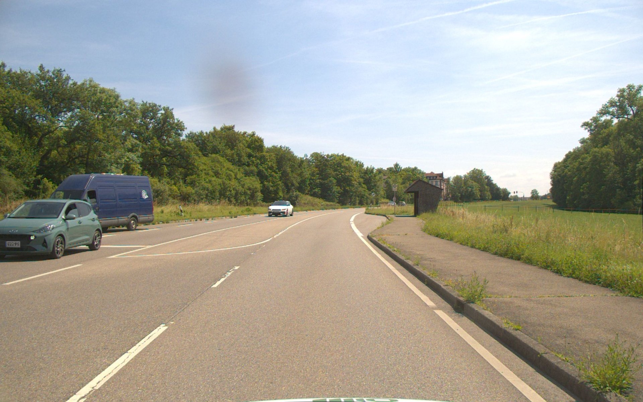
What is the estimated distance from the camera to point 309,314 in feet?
24.0

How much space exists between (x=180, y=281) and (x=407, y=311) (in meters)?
4.81

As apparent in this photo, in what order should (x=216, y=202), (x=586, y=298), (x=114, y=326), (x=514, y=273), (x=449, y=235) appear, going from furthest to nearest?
(x=216, y=202) > (x=449, y=235) > (x=514, y=273) > (x=586, y=298) > (x=114, y=326)

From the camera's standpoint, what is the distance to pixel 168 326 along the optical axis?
6.56 metres

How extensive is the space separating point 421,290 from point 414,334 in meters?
3.18

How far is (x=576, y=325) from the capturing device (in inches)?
234

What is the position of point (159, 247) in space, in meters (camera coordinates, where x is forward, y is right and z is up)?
(17.66, -5.47, -1.53)

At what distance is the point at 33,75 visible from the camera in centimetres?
4982

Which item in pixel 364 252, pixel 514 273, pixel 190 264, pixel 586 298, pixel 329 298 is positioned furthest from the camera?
pixel 364 252

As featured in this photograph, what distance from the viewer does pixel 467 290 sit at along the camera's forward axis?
25.3ft

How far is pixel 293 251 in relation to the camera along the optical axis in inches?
657

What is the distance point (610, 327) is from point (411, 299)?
316 centimetres

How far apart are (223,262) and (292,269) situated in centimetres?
227

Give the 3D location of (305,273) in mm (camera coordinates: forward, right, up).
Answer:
(11381, -452, -1520)

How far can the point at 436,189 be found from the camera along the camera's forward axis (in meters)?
47.0

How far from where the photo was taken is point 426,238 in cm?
1928

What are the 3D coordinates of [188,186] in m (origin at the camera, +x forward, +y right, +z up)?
(62.59, -16.04, 1.21)

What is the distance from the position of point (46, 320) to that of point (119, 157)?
4845 cm

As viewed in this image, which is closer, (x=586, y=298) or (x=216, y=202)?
(x=586, y=298)

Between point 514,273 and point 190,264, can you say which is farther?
point 190,264

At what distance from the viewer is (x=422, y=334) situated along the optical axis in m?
6.23

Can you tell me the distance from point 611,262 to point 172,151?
56.8 m

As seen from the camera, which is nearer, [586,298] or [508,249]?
[586,298]
